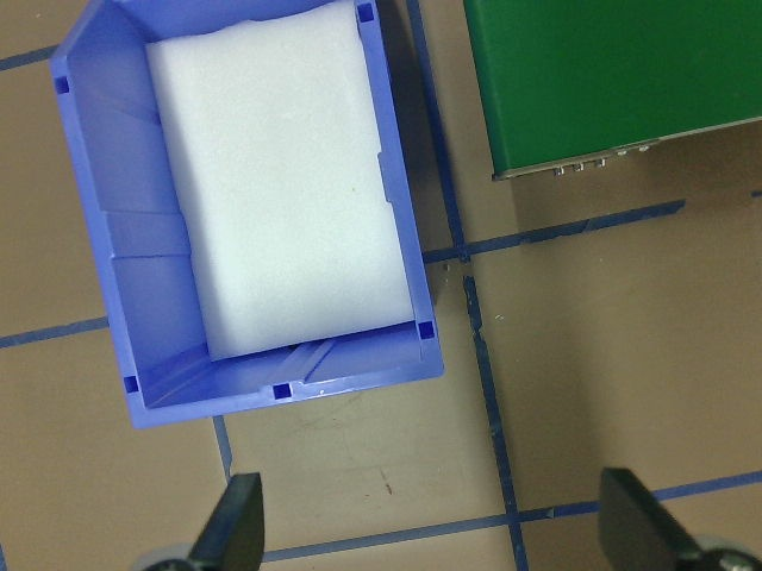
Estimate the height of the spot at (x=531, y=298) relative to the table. 0.0 in
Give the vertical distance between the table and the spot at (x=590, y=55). 2.6 in
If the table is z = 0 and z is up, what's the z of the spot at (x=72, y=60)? 5.1 in
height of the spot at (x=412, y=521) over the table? 0.0 in
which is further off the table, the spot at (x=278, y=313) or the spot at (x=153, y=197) The spot at (x=153, y=197)
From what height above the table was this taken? 18.2 in
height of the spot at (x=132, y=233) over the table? 4.3 in
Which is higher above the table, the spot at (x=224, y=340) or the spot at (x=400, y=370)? The spot at (x=400, y=370)
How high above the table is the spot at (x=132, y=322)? 5.1 in
